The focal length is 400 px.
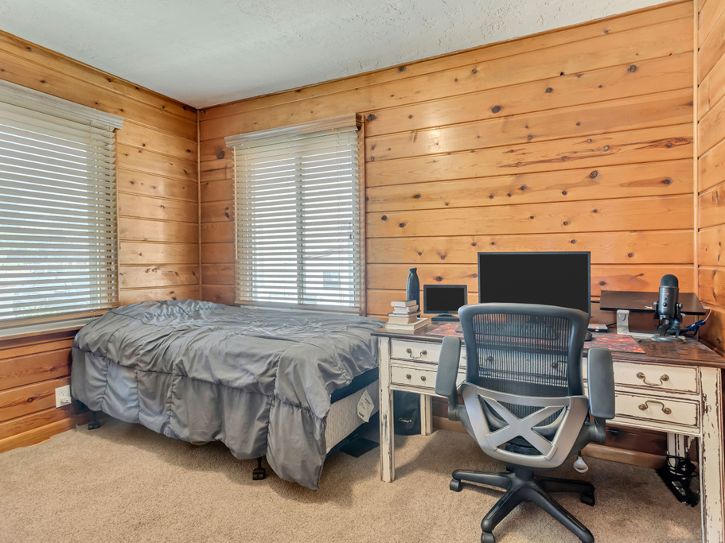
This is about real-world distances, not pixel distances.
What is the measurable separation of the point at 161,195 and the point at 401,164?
198 centimetres

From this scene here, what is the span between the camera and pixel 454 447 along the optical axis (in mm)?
2329

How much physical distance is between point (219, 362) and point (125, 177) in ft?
6.00

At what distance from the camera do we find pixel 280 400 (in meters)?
1.88

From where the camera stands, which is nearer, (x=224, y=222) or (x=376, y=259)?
(x=376, y=259)

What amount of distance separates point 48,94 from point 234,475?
2.61 meters

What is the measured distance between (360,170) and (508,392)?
6.26 ft

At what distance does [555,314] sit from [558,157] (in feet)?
4.42

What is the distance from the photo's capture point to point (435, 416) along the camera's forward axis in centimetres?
266

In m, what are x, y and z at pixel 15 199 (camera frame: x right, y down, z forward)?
(-2.07, -0.43, 2.51)

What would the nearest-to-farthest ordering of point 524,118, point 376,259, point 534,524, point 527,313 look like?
point 527,313 → point 534,524 → point 524,118 → point 376,259

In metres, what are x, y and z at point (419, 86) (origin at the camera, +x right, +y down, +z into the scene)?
(0.39, -1.23, 2.68)

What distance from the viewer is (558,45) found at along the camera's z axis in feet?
7.46

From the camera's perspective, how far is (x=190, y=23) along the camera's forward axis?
7.64ft

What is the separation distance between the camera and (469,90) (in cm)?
252

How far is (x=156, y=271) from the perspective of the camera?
3282mm

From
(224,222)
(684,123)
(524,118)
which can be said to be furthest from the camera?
(224,222)

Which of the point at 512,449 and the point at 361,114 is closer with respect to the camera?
the point at 512,449

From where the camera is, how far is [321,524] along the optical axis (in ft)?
5.51

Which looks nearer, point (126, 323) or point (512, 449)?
point (512, 449)

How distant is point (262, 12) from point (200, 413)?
217 cm

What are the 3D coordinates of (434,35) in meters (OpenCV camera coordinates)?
(0.43, -1.40, 2.38)

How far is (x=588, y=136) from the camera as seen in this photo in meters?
2.21
